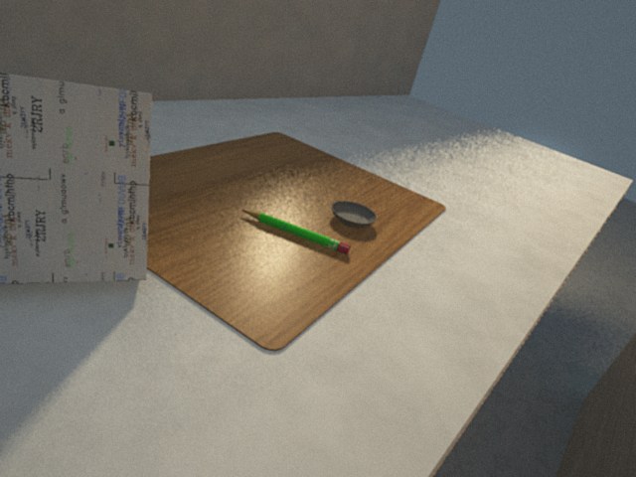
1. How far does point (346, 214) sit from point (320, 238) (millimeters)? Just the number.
105
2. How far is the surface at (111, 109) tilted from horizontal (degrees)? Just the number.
73
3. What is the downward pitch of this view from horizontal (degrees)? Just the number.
29
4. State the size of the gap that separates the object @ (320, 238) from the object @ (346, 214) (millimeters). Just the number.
55
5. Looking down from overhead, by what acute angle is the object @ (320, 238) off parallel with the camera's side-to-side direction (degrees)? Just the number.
19
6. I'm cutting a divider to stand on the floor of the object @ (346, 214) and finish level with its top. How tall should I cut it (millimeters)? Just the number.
11
